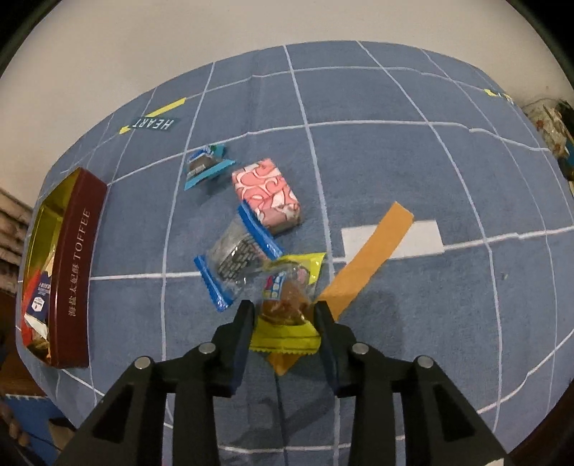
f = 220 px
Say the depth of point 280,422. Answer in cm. 10.7 cm.
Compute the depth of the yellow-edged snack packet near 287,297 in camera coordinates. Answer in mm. 102 mm.
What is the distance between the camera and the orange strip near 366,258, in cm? 13.3 cm.
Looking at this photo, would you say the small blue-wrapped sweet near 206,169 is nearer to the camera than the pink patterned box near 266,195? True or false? False.
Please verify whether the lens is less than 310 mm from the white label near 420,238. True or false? True.
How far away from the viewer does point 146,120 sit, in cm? 25.0 cm.
